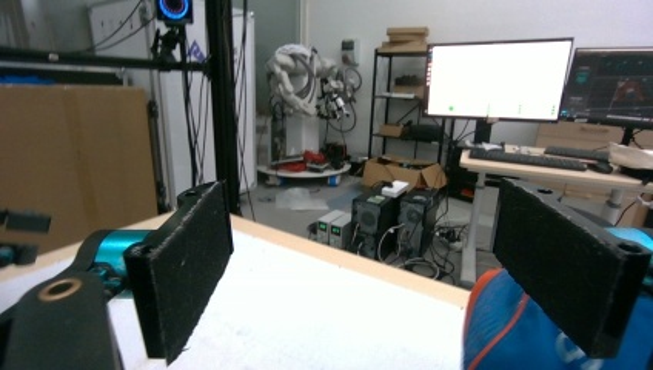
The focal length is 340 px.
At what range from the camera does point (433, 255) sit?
6.396 feet

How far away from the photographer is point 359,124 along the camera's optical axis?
11.848 feet

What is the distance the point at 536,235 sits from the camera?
0.08m

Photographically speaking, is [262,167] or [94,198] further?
[262,167]

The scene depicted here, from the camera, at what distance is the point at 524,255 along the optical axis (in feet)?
0.29

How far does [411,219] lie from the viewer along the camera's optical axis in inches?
73.44

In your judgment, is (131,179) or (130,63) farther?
(131,179)

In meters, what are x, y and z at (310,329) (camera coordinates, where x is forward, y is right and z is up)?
(0.433, -0.021, -0.187)

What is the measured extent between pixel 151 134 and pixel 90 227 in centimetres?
62.0

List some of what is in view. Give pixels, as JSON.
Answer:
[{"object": "blue cloth", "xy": [516, 339]}]

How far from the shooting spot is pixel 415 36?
3012mm

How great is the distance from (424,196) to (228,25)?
1.33 meters

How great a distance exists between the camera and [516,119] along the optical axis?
5.254 ft

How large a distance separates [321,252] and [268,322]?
21.5 centimetres

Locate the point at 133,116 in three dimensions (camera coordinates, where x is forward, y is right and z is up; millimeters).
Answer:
(1905, -1105, 389)

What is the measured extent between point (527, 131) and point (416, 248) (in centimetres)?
153.7

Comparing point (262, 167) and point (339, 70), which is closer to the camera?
point (262, 167)

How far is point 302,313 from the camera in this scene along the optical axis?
1.512 ft
